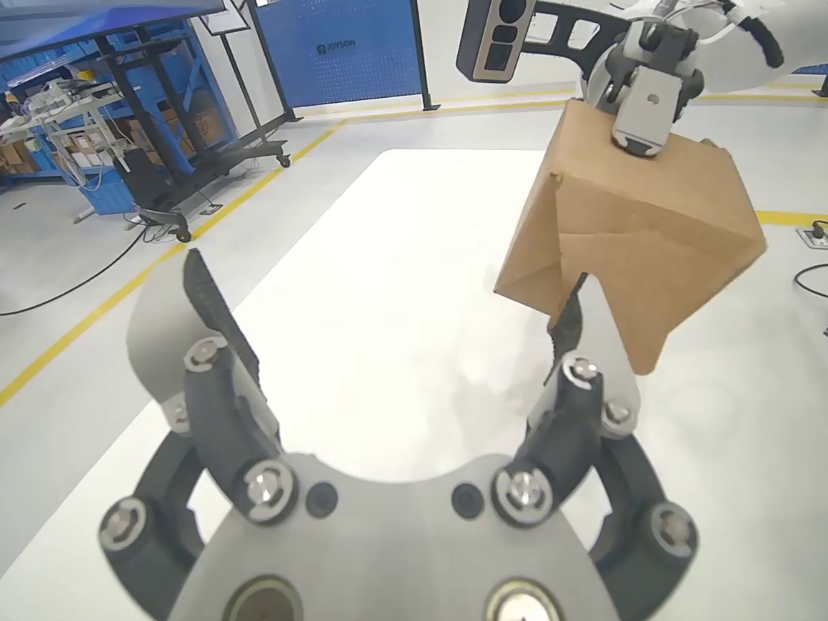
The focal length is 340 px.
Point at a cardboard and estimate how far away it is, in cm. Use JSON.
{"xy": [666, 229], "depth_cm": 12.7}
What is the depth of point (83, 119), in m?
2.115
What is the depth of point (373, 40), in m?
2.904
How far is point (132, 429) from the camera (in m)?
0.306
